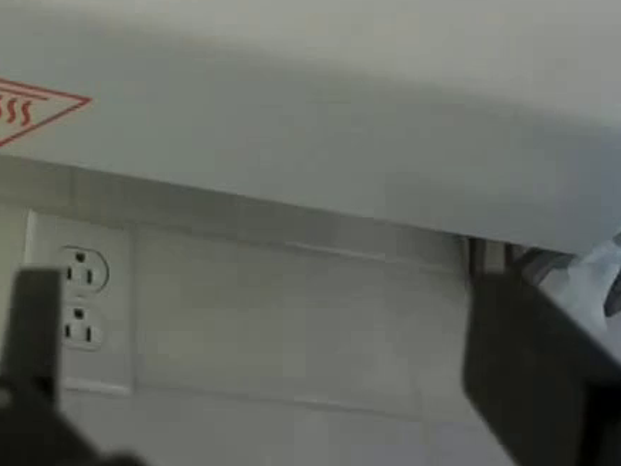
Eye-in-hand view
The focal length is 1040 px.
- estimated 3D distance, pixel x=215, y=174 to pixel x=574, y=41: 6 inches
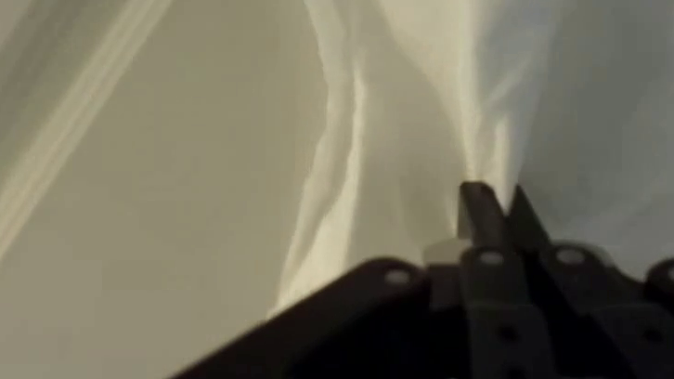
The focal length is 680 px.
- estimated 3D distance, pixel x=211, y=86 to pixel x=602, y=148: 4 inches
